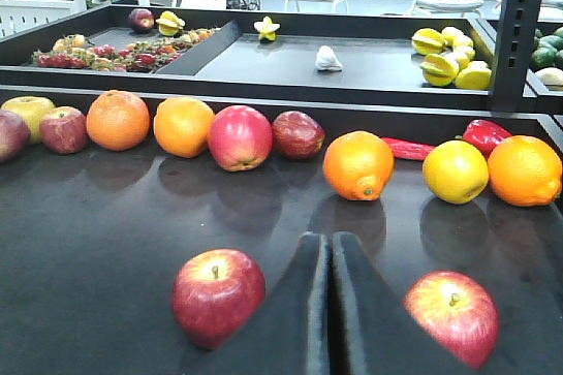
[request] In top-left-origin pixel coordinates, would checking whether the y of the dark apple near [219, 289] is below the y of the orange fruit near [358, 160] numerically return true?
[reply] no
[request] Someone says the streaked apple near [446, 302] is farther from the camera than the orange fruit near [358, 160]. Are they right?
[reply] no
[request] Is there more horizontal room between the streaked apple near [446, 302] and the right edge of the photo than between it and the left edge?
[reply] no
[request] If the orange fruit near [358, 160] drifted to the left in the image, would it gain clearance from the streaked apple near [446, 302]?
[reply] yes
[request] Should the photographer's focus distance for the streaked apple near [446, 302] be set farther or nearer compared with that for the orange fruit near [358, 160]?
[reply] nearer
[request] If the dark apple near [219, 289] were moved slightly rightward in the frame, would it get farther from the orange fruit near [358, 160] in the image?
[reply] no
